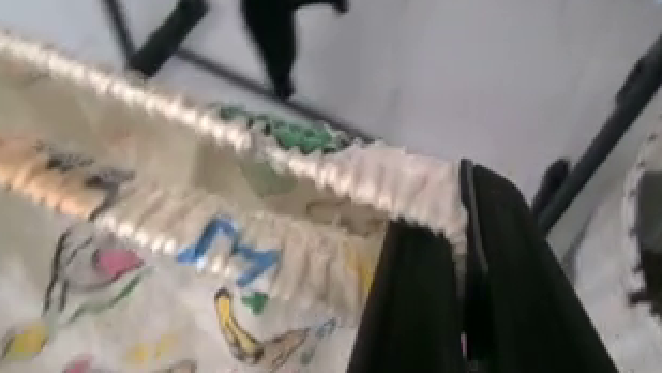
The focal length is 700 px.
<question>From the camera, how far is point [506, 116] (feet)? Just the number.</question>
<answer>4.1</answer>
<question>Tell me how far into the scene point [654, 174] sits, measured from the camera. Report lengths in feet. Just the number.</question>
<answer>2.8</answer>
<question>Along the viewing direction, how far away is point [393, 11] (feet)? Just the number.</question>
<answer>4.4</answer>
